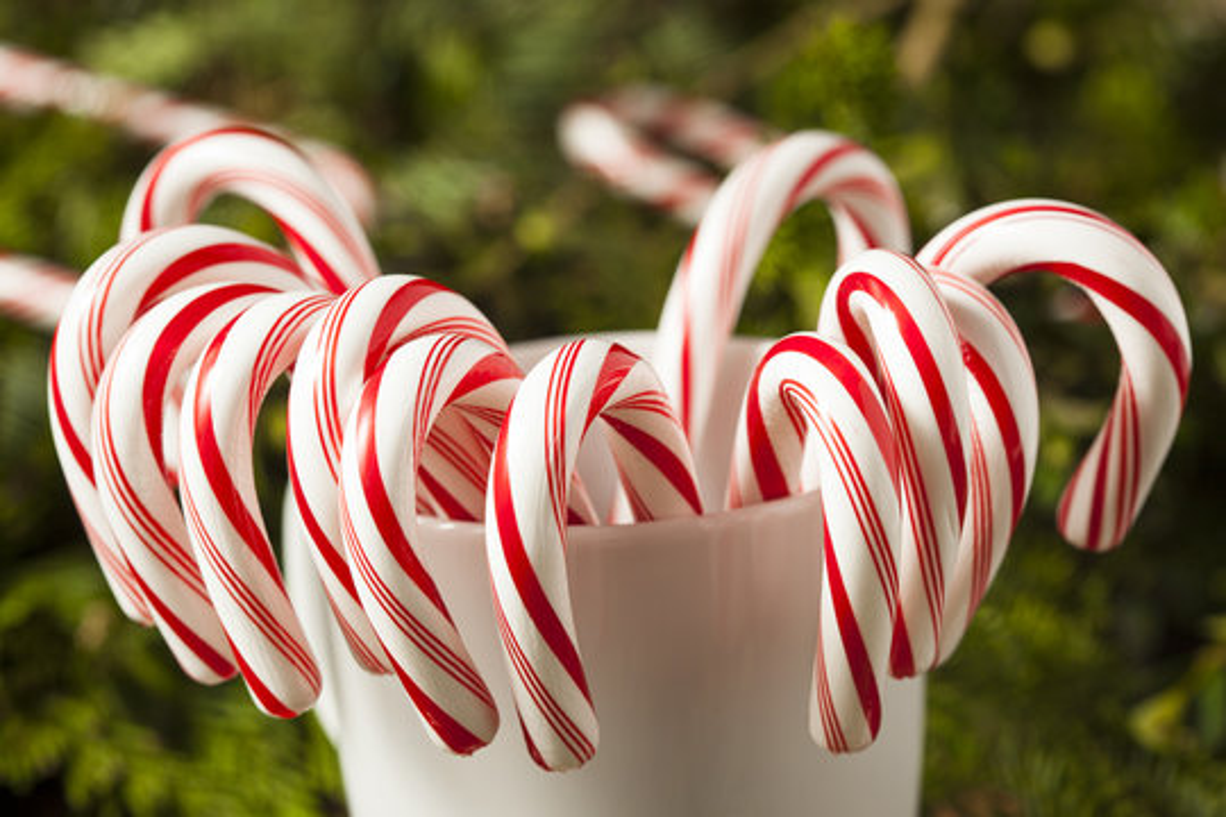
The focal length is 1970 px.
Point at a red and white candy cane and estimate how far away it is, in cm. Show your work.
Pixel: (546, 523)
Opposite edges: (532, 754), (600, 341)
Span in pixels = sqrt((600 - 532)^2 + (754 - 341)^2) = 419 px
Physical span ≈ 5.4 cm
Distance = focal length * physical span / span in pixels = 1970 * 5.4 / 419 = 25.4 cm
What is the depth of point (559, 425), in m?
0.254
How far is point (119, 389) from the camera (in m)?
0.273
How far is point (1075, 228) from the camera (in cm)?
28.5
